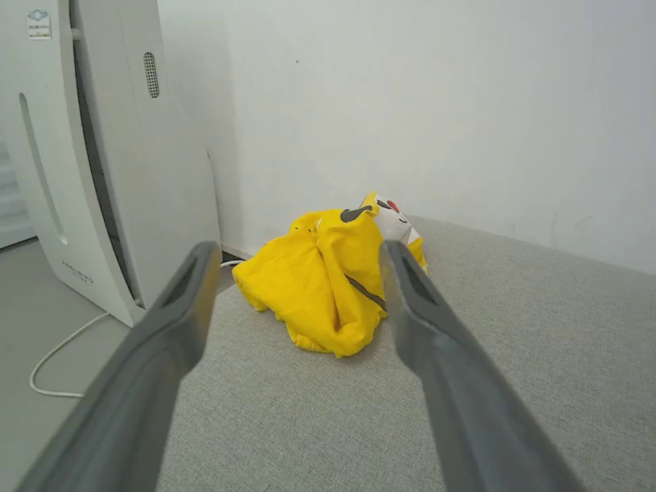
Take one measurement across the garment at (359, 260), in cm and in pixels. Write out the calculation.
Real size ~ 15.3 cm
Opposite edges: (282, 320), (408, 223)
Size in pixels = sqrt((408 - 282)**2 + (320 - 223)**2) = 159 px
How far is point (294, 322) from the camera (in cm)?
32.8
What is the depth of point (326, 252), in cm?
33.8
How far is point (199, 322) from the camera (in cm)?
8.2
